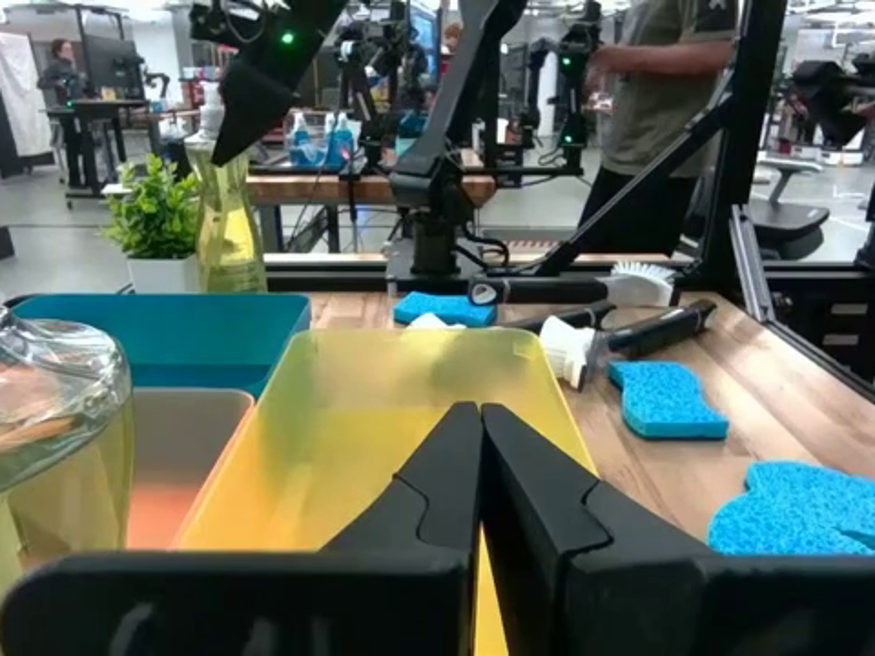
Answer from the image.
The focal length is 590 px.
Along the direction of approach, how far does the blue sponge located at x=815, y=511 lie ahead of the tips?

Close to 0.199 m.

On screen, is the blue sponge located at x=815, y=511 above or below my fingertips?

The blue sponge located at x=815, y=511 appears below the fingertips in the image.

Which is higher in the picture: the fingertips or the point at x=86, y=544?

The fingertips are higher in the picture.

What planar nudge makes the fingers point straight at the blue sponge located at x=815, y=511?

0.220 m right and 0.166 m down to line up with the blue sponge located at x=815, y=511.

